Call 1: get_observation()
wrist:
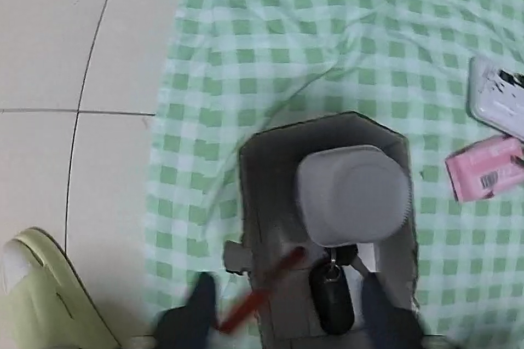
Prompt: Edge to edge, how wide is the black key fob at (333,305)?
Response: 3.2 centimeters

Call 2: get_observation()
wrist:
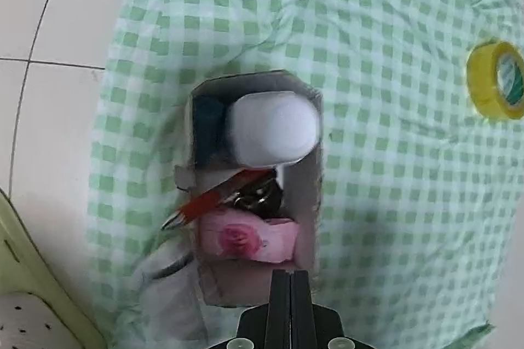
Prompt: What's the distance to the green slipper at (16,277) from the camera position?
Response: 23.8 centimeters

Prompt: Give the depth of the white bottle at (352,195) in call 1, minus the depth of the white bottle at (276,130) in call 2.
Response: -5.5 centimeters

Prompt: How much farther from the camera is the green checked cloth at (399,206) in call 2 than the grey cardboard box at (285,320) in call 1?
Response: 12.7 centimeters

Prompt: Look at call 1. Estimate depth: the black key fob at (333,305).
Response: 27.0 centimeters

